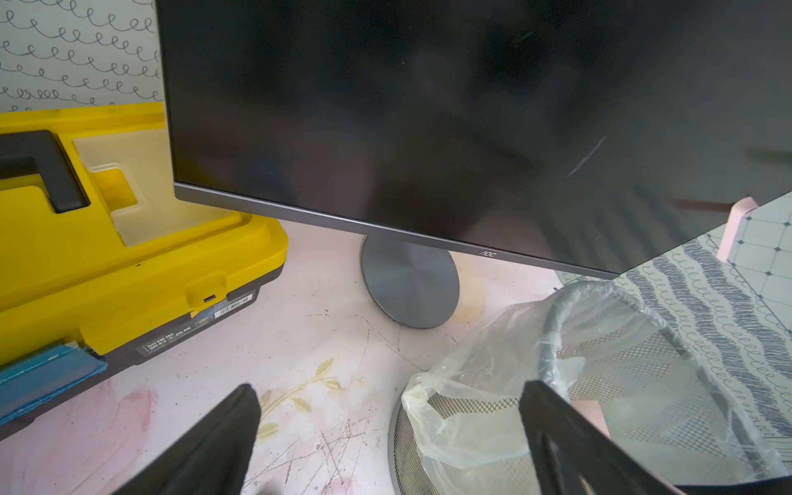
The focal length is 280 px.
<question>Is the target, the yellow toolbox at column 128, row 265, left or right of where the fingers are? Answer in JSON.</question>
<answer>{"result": "left"}</answer>
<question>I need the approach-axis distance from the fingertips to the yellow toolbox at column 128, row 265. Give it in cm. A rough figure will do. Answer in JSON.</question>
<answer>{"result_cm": 9}</answer>
